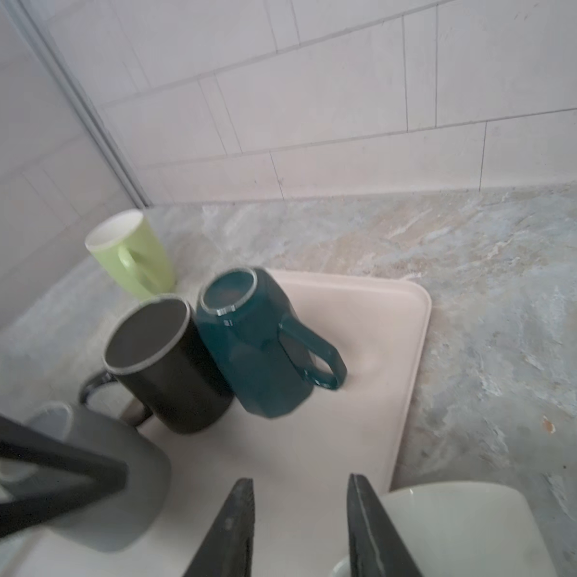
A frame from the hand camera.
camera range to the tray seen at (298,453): 271 mm
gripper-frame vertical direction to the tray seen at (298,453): Down
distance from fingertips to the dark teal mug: 157 mm
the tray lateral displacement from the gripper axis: Left: 4 mm
